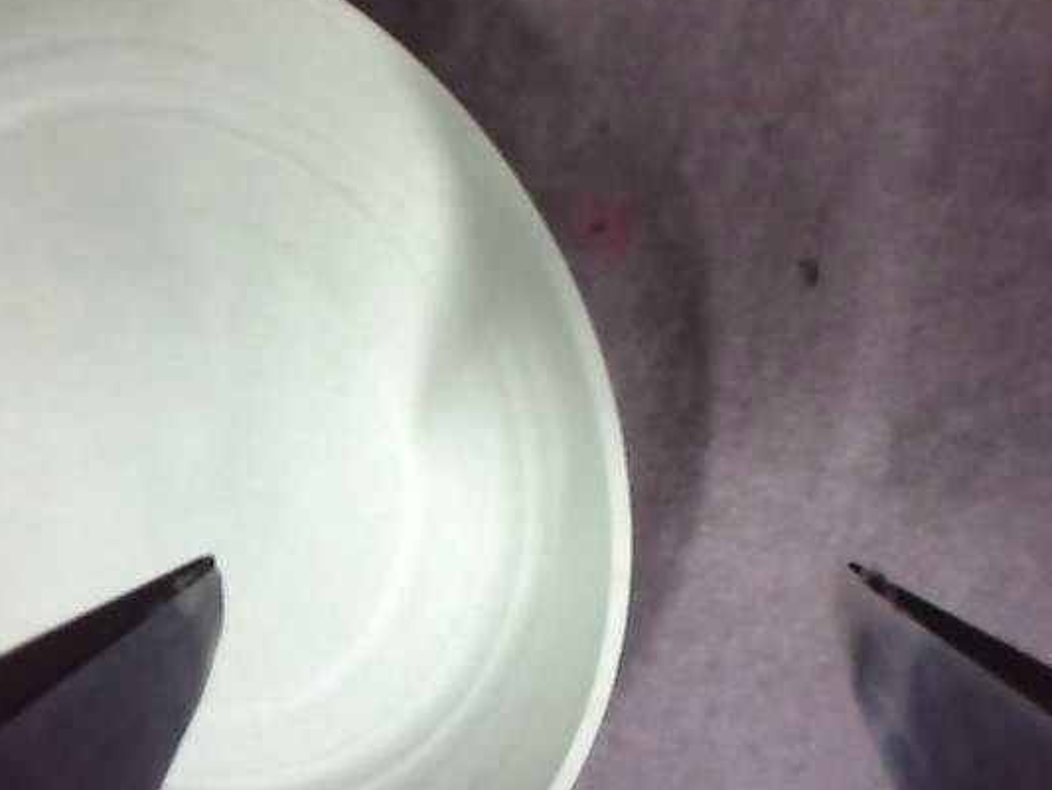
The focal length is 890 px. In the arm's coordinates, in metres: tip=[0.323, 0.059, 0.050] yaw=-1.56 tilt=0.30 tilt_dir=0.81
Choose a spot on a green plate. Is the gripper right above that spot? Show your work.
Green plate: at (196, 334)
Going straight down, the gripper lands at: (584, 519)
Offset right in the picture ~ -0.079 m
Offset up in the picture ~ 0.032 m
Picture right, in the arm's axes = (cos(yaw), sin(yaw)) = (cos(-1.56), sin(-1.56)) = (0.011, -1.000)
Picture up, in the arm's axes = (-sin(yaw), cos(yaw)) = (1.000, 0.011)
Move = offset right * picture right + offset up * picture up = -0.079 * (0.011, -1.000) + 0.032 * (1.000, 0.011) = (0.031, 0.079) m
Target = tip + move = (0.323, 0.059) + (0.031, 0.079) = (0.354, 0.138) m
Distance to move = sqrt(0.031**2 + 0.079**2) = 0.085 m
Lined up (within 0.02 m)? 0.085 >= 0.02, so no
